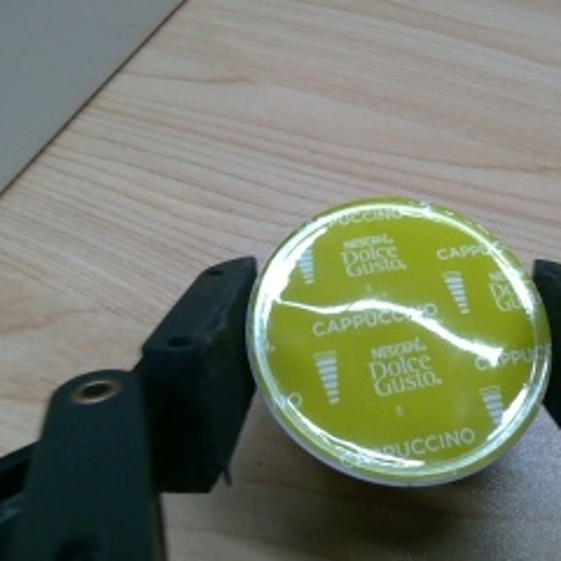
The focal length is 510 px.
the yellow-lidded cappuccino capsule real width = 5cm
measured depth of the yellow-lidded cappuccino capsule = 8cm
